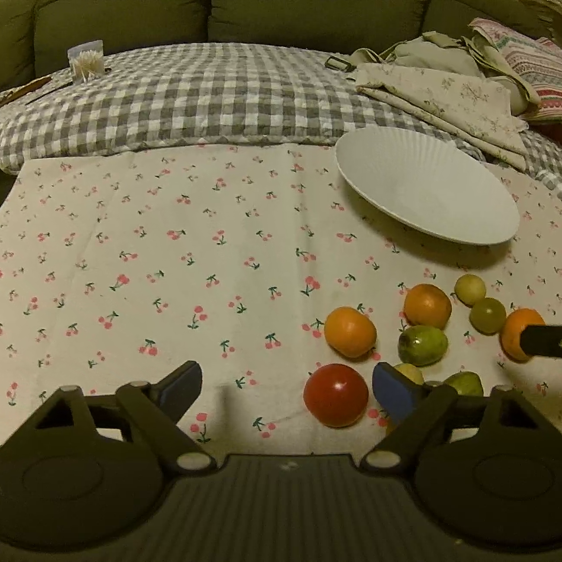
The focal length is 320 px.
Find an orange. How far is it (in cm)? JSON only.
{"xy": [348, 330], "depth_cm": 19.5}
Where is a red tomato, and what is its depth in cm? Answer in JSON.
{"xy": [336, 393], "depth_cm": 16.4}
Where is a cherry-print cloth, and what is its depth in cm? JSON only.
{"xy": [115, 270], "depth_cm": 24.1}
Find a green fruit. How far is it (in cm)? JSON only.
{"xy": [423, 346], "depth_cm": 19.7}
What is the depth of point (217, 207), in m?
0.29
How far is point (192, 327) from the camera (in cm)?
21.6
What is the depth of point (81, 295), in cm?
22.2
